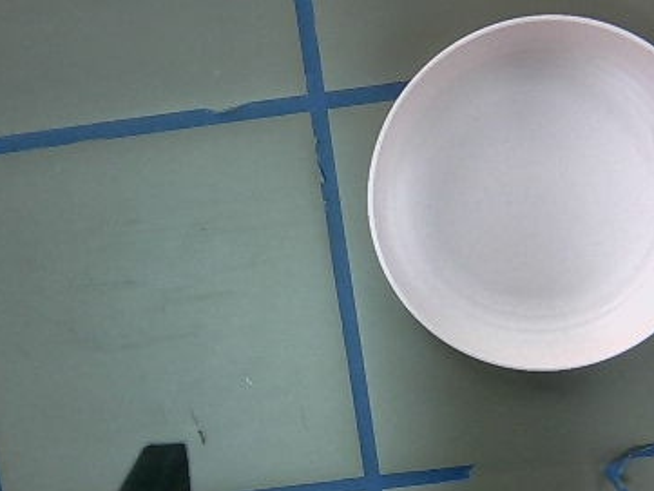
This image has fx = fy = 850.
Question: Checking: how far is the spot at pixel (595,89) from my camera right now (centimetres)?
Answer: Roughly 46.6 centimetres from the viewpoint.

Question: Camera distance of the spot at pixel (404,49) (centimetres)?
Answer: Depth: 47.7 centimetres.

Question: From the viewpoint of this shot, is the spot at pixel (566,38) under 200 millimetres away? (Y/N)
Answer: N

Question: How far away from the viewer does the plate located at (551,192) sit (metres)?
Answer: Roughly 0.481 metres.

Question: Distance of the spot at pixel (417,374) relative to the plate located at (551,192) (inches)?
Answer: About 5.3 inches apart.

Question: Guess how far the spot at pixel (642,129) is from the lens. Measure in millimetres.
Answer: Roughly 468 millimetres from the viewpoint.

